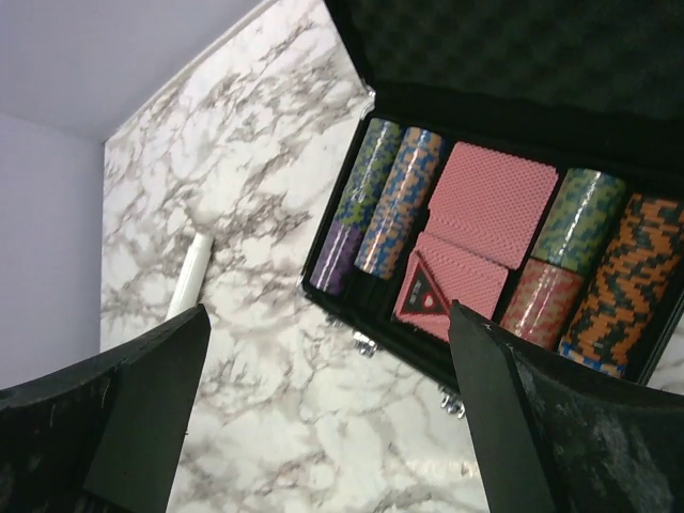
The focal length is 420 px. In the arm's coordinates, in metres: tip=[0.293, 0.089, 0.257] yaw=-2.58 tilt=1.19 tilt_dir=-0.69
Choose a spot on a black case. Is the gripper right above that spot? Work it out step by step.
Black case: pixel (492, 102)
Spot straight below the gripper: (524, 330)
Gap right in the picture ≈ 0.006 m (measured parallel to the ground, though from here the point appears left of the landing spot)
Gap up in the picture ≈ 0.180 m
Picture right, in the arm's axes = (cos(yaw), sin(yaw)) = (cos(-2.58), sin(-2.58)) = (-0.846, -0.533)
Picture up, in the arm's axes = (-sin(yaw), cos(yaw)) = (0.533, -0.846)
Move = gap right × picture right + gap up × picture up = 0.006 × (-0.846, -0.533) + 0.180 × (0.533, -0.846) = (0.091, -0.155) m
New position = tip + move = (0.293, 0.089) + (0.091, -0.155) = (0.384, -0.066) m
Length of the move = √(0.091² + (-0.155)²) = 0.180 m
Lined up (within 0.02 m)? 0.180 ≥ 0.02, so no
